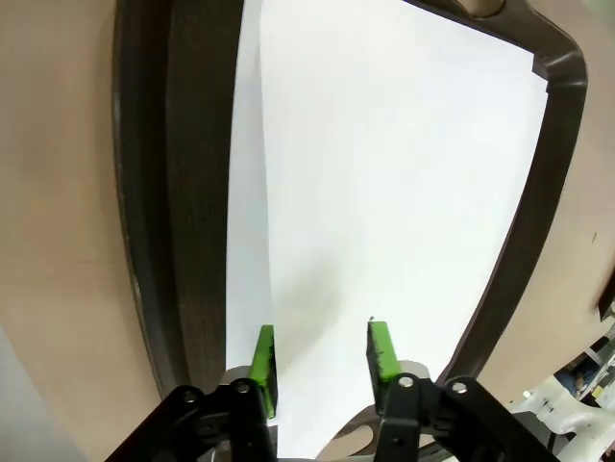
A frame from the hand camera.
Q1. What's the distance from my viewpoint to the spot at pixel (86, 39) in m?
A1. About 0.101 m.

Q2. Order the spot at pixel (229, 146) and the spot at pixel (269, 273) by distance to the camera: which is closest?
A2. The spot at pixel (229, 146).

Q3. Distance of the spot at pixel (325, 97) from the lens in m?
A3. About 0.152 m.

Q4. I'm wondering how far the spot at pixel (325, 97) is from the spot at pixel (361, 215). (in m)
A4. About 0.070 m.

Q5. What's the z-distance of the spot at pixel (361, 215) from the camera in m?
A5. About 0.193 m.

